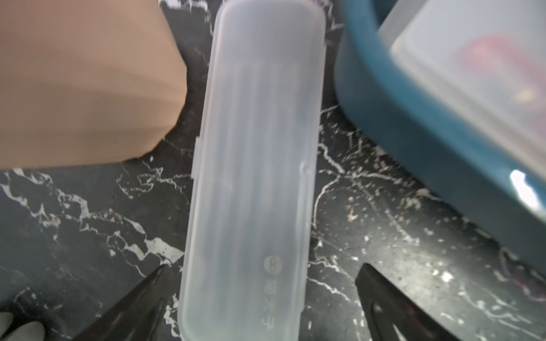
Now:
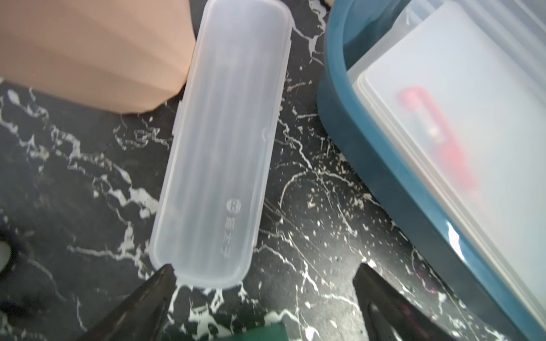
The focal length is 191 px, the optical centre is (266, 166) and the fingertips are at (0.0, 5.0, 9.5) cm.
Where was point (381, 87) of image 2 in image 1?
[431, 51]
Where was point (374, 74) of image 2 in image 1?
[419, 35]
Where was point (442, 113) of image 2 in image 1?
[533, 62]
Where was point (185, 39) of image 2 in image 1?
[174, 67]
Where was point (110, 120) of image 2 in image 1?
[111, 171]
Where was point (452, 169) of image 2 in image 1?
out of view
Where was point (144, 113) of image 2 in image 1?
[143, 155]
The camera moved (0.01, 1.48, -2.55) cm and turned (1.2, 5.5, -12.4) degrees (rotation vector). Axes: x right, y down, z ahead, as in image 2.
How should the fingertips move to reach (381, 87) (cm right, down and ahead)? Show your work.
In image 1: (431, 51)
Lens distortion: small
Corrected for the turn = (431, 51) rotated by (-1.2, -5.5, 12.4) degrees = (418, 98)
Parallax in x = 418 - 381 = 37 px
Pixels from centre = 418 - 266 = 152 px
Depth = (focal length * move right - pixels from centre * move ahead) / parallax = (191 * 0.01 - 152 * (-2.55)) / 37 = (1.91 - (-387.6)) / 37 = 389.51 / 37 = 10.5 cm
Right of the camera ≈ 6.3 cm
Down from the camera ≈ -4.1 cm
From the fingertips = (right, down, depth) - fingertips = (6.3, -4.1, 10.5) - (0.0, 5.0, 9.5) = (6.3, -9.1, 1.0) cm
Between the fingers? no
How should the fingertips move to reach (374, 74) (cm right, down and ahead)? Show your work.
In image 1: (419, 35)
Lens distortion: small
Corrected for the turn = (419, 35) rotated by (-1.2, -5.5, 12.4) degrees = (411, 81)
Parallax in x = 411 - 374 = 37 px
Pixels from centre = 411 - 266 = 145 px
Depth = (focal length * move right - pixels from centre * move ahead) / parallax = (191 * 0.01 - 145 * (-2.55)) / 37 = (1.91 - (-369.75)) / 37 = 371.66 / 37 = 10.0 cm
Right of the camera ≈ 5.6 cm
Down from the camera ≈ -4.6 cm
From the fingertips = (right, down, depth) - fingertips = (5.6, -4.6, 10.0) - (0.0, 5.0, 9.5) = (5.6, -9.6, 0.5) cm
Between the fingers? no
